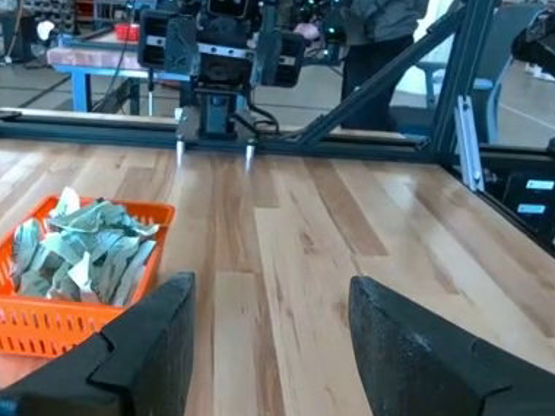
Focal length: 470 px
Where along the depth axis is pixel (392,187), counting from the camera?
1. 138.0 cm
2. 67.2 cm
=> 2
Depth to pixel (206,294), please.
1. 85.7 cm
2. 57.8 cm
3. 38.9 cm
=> 3
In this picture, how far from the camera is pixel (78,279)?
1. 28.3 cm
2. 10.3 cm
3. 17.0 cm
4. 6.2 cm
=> 1
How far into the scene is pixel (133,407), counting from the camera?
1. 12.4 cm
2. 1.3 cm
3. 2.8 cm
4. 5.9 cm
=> 4
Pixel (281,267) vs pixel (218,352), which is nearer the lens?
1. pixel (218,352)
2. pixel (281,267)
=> 1
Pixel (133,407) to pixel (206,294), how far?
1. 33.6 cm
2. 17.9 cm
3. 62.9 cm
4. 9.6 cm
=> 1
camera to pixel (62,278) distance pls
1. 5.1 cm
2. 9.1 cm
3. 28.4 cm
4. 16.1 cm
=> 3
